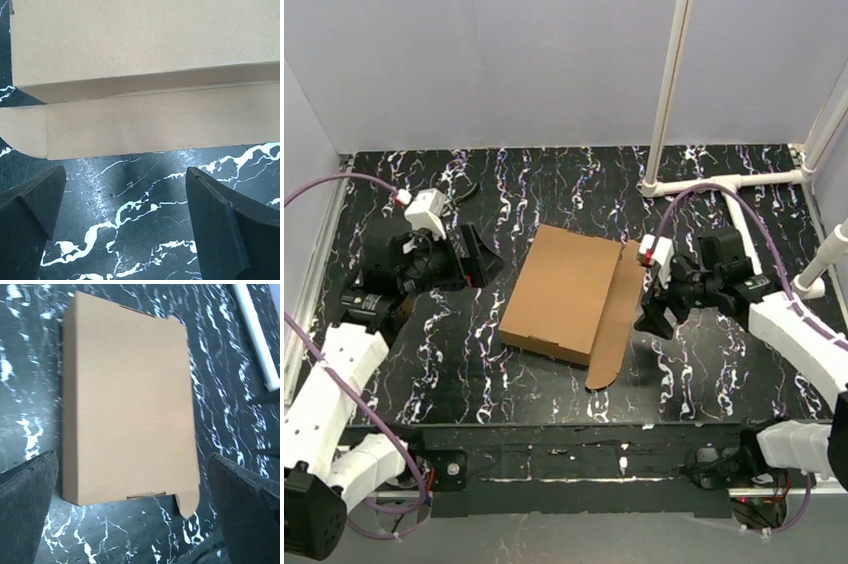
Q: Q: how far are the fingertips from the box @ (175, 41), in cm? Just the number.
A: 11.4
